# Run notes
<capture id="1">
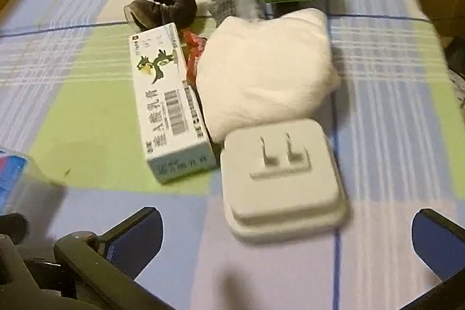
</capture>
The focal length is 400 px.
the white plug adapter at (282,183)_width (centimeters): 6.2
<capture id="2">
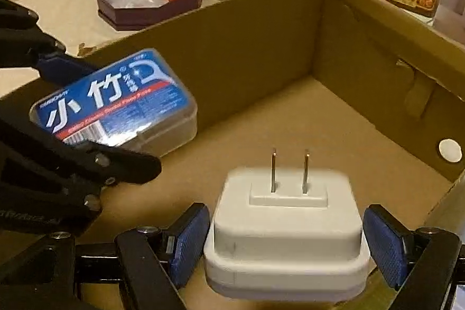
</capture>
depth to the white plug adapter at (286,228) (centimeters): 11.7
